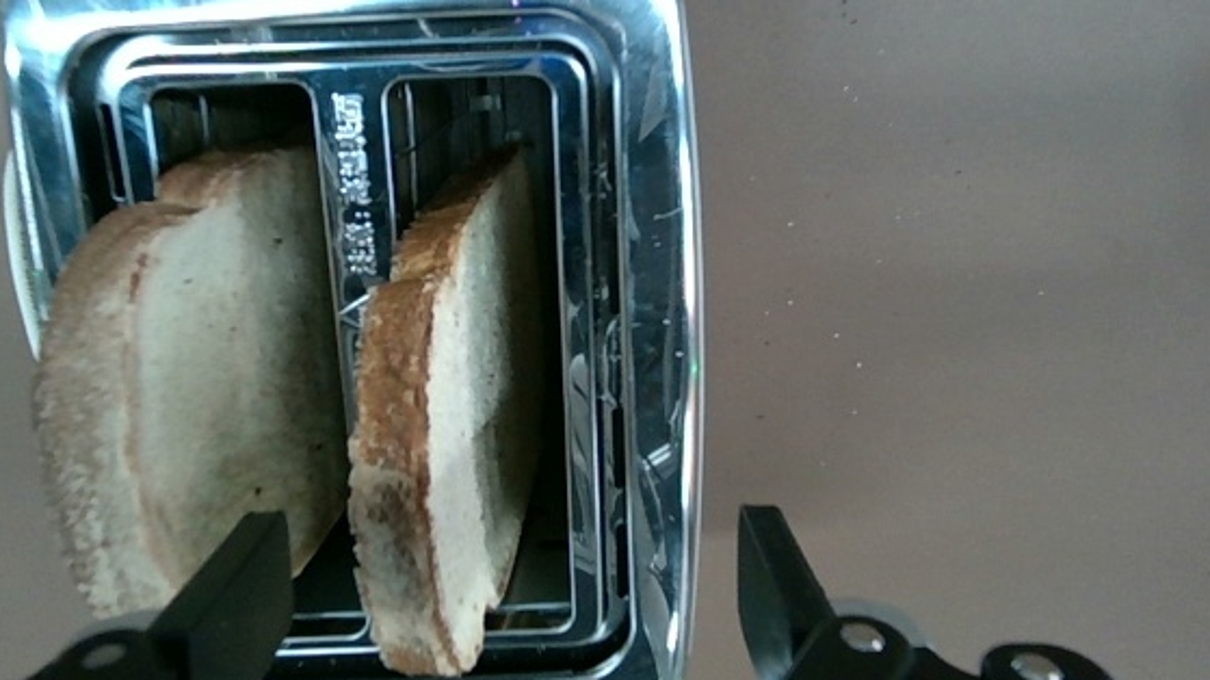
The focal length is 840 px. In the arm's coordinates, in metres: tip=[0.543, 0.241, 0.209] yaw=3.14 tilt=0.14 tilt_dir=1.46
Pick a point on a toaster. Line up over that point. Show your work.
Toaster: pixel (628, 252)
Going straight down, the gripper lands at: (532, 412)
Offset right in the picture ≈ 0.023 m
Offset up in the picture ≈ 0.048 m
Picture right, in the arm's axes = (cos(yaw), sin(yaw)) = (cos(3.14), sin(3.14)) = (-1.000, 0.002)
Picture up, in the arm's axes = (-sin(yaw), cos(yaw)) = (-0.002, -1.000)
Move = offset right × picture right + offset up × picture up = 0.023 × (-1.000, 0.002) + 0.048 × (-0.002, -1.000) = (-0.023, -0.048) m
Goal = tip + move = (0.543, 0.241) + (-0.023, -0.048) = (0.520, 0.193) m
Length of the move = √((-0.023)² + (-0.048)²) = 0.053 m
Already lined up (within 0.02 m)? 0.053 ≥ 0.02, so no
